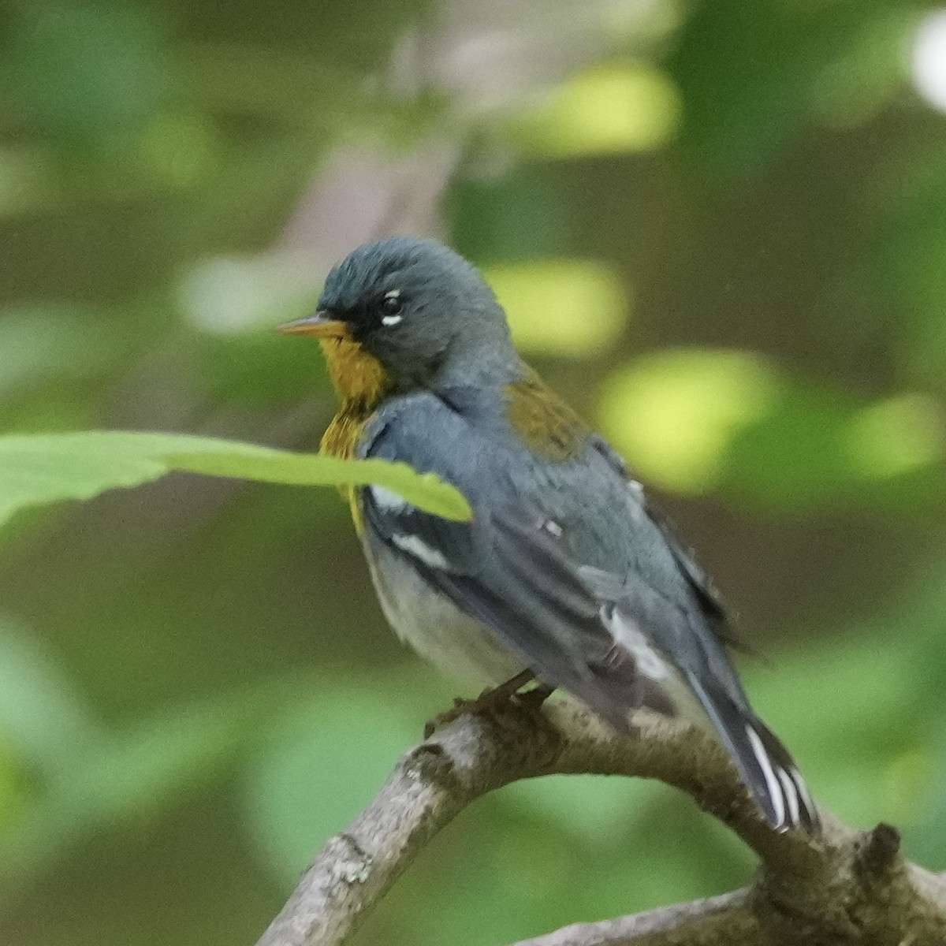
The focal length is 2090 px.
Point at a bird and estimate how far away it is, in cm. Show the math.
Location: (530, 515)
Endpoints: (326, 279), (813, 832)
Size in pixels = √((813 − 326)² + (832 − 279)²) = 737 px
Actual size ≈ 9.9 cm
Distance = focal length × actual size / size in pixels = 2090 × 9.9 / 737 = 28.1 cm
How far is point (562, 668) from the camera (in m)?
0.248
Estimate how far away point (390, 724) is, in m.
0.276
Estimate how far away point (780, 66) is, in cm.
30.1
